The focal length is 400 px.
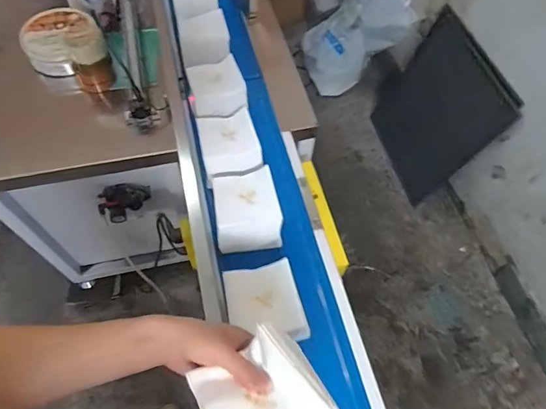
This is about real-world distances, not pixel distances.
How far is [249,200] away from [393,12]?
5.007 ft

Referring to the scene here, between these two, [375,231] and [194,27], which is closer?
[194,27]

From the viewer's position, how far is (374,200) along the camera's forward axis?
1.78 metres

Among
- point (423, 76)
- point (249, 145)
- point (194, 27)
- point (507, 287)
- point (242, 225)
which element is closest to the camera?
point (242, 225)

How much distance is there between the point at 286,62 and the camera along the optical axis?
1148mm

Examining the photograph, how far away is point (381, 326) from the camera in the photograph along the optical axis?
4.856ft

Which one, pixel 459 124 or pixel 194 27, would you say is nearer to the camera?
pixel 194 27

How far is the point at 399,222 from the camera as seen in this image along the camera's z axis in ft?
5.66

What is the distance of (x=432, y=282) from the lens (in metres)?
1.58

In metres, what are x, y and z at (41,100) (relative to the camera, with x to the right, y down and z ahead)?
(-0.631, -0.284, 1.062)

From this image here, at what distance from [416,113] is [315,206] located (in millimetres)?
1180

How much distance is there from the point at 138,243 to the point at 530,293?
1385 mm

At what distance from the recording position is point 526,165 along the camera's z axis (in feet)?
4.56

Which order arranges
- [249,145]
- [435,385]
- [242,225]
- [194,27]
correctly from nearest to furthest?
[242,225], [249,145], [194,27], [435,385]

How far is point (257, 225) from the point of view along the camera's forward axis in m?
0.71

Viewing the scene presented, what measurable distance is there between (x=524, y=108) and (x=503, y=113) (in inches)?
3.89

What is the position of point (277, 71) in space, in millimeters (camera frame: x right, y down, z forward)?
(10, -384, 1164)

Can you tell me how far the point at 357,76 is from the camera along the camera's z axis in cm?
203.7

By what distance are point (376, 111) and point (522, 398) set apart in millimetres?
1309

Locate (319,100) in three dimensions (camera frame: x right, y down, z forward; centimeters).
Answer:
(24.3, -55.4, 216.5)

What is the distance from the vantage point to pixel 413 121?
5.980 feet

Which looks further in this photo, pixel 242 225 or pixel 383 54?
pixel 383 54

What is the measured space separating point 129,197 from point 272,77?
0.53 metres
